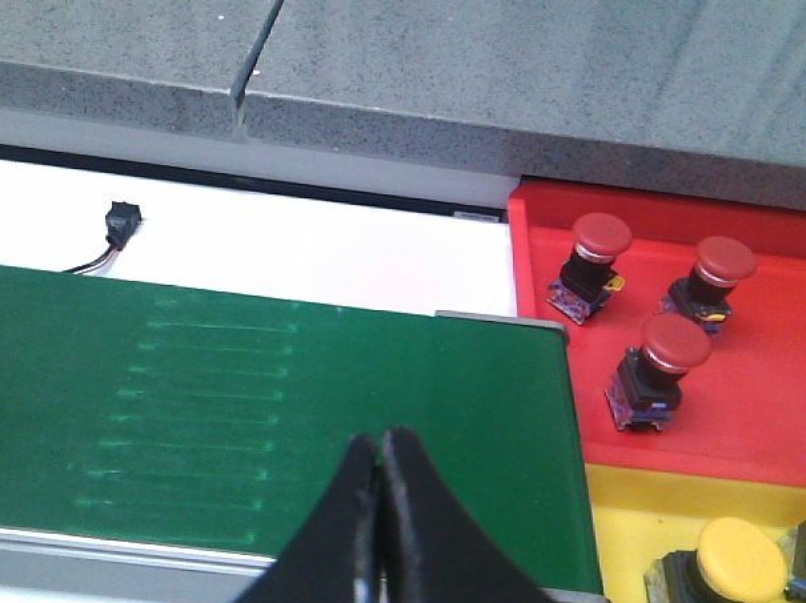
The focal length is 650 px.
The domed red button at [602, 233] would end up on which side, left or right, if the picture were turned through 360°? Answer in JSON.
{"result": "right"}
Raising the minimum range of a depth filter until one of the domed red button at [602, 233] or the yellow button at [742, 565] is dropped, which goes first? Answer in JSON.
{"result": "the yellow button"}
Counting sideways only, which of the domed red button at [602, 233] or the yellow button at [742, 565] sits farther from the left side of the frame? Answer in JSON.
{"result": "the yellow button"}
